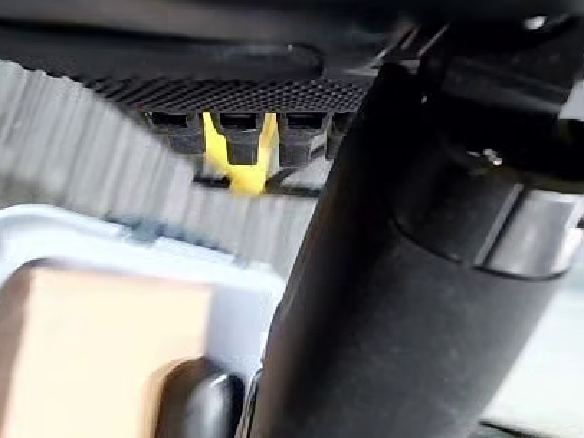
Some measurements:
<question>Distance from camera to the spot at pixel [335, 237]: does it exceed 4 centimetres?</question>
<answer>yes</answer>
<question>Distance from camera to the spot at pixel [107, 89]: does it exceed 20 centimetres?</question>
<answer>no</answer>
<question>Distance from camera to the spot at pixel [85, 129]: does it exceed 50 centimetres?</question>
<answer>yes</answer>
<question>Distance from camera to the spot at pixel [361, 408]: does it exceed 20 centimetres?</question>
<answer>no</answer>
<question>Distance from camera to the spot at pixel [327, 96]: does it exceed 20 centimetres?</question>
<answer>no</answer>
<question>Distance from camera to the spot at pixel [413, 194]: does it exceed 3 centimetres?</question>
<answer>yes</answer>
